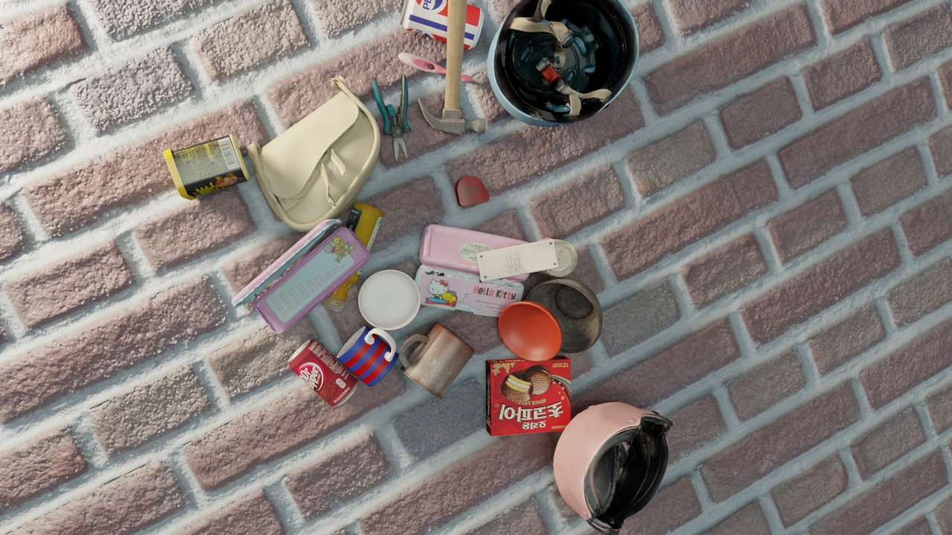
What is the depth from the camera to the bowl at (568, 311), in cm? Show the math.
Edges: (547, 280), (592, 346)
True span across the view ≈ 14.3 cm
Apparent span = √((592 − 547)² + (346 − 280)²) = 80 px
Focal length ≈ 680 px
Distance from the camera = focal length × true span ÷ apparent span = 680 × 14.3 ÷ 80 = 121.5 cm
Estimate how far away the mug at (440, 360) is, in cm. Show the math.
Edges: (407, 338), (457, 376)
True span across the view ≈ 10.9 cm
Apparent span = √((457 − 407)² + (376 − 338)²) = 63 px
Distance from the camera = focal length × true span ÷ apparent span = 680 × 10.9 ÷ 63 = 117.7 cm
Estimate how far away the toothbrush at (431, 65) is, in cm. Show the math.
Edges: (398, 54), (470, 82)
True span across the view ≈ 13.5 cm
Apparent span = √((470 − 398)² + (82 − 54)²) = 77 px
Distance from the camera = focal length × true span ÷ apparent span = 680 × 13.5 ÷ 77 = 119.2 cm
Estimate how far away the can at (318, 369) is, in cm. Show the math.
Edges: (297, 348), (349, 398)
True span across the view ≈ 12.3 cm
Apparent span = √((349 − 297)² + (398 − 348)²) = 72 px
Distance from the camera = focal length × true span ÷ apparent span = 680 × 12.3 ÷ 72 = 116.2 cm
